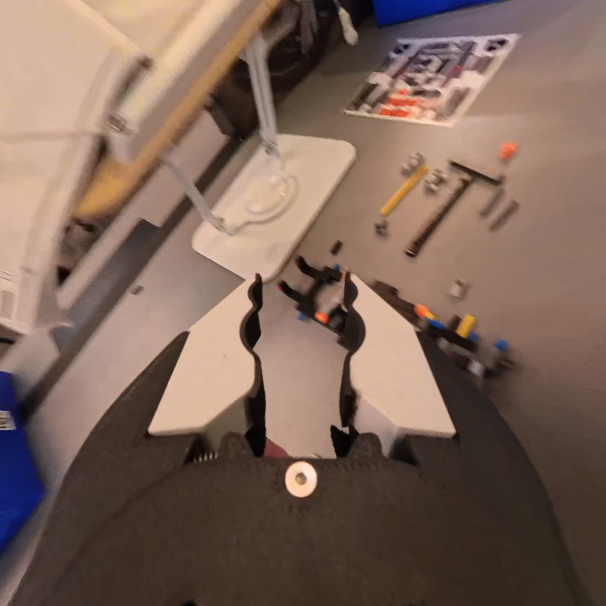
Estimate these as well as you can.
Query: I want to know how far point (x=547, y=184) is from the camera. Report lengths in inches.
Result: 8.9in.
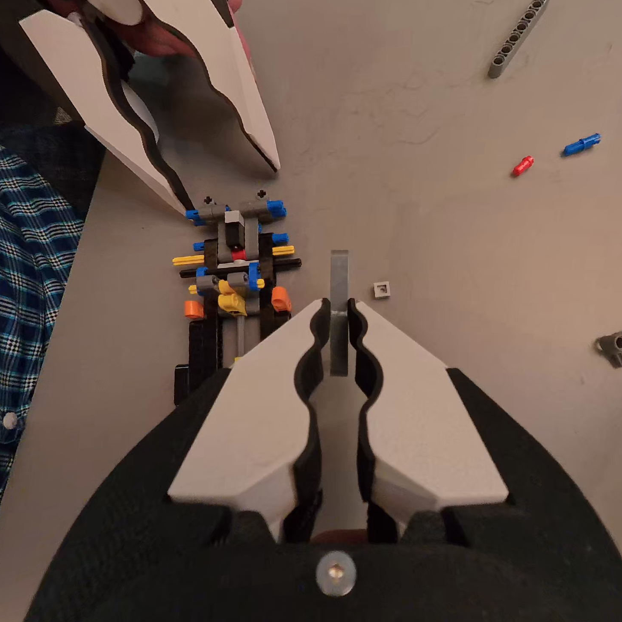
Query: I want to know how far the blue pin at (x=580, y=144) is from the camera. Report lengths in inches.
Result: 6.8in.
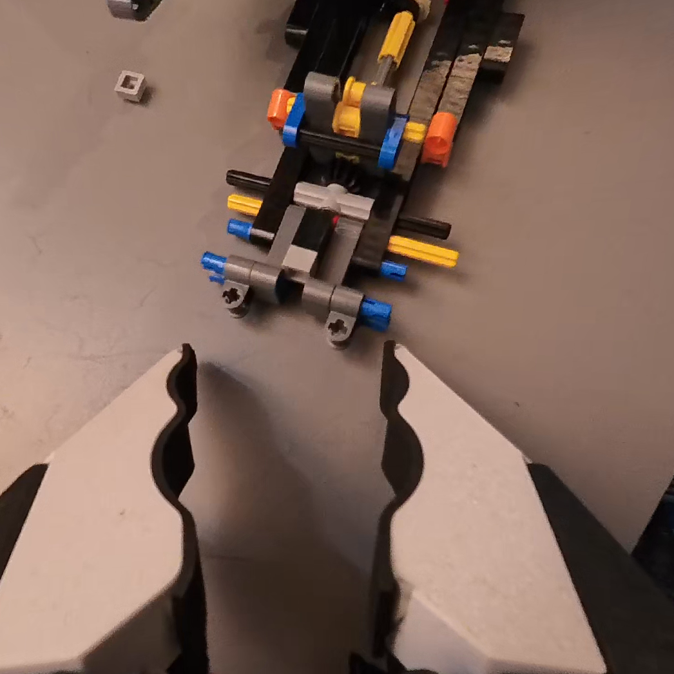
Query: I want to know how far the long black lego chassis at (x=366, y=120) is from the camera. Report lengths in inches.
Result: 5.8in.
